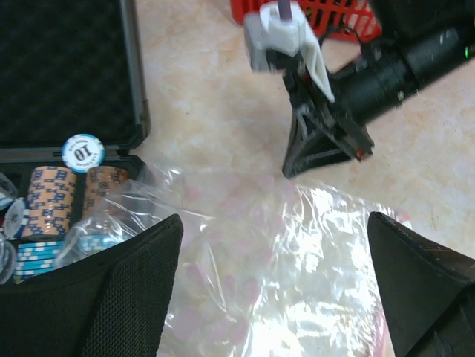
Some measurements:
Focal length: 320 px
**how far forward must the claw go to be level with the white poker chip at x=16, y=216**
Roughly 8 cm.

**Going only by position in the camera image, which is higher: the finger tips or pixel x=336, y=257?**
The finger tips are higher in the camera image.

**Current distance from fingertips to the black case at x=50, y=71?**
About 31 cm straight-line.

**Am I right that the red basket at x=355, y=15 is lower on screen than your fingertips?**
No.

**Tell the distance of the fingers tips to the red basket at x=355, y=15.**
approx 40 cm

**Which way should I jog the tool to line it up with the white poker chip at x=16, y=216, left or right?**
Left, that's it.

